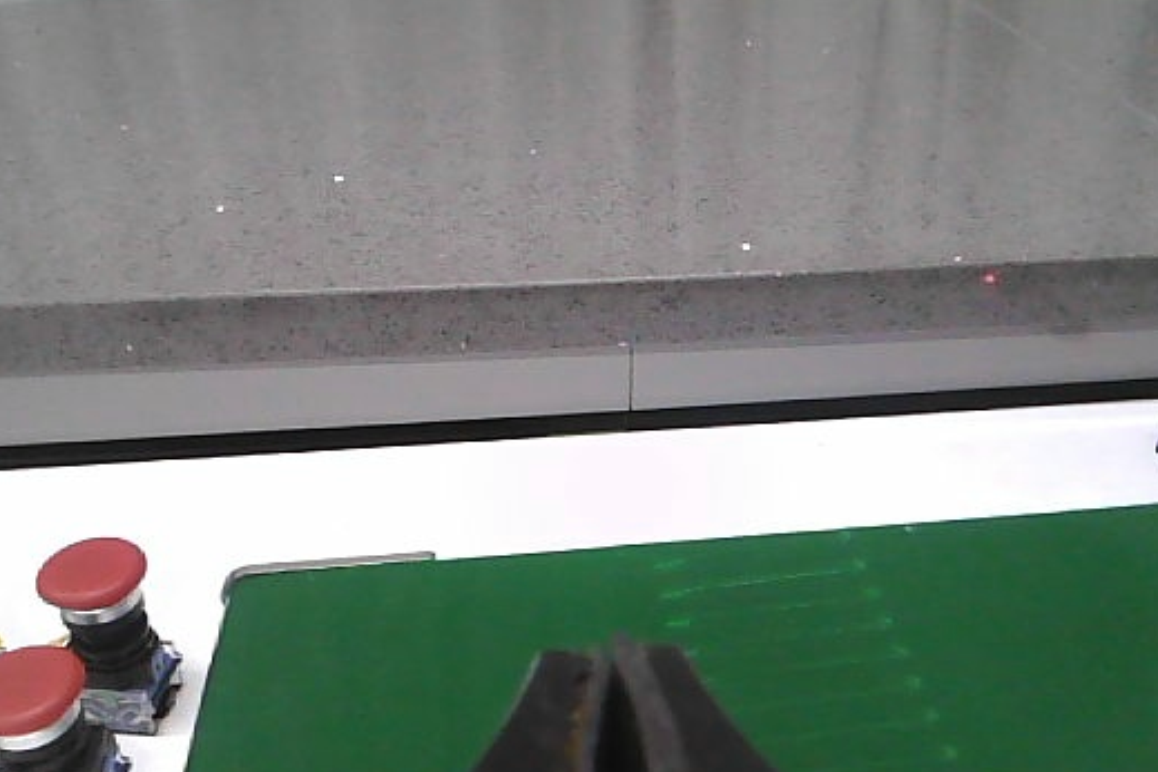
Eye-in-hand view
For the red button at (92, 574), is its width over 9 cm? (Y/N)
N
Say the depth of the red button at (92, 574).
40.8 cm
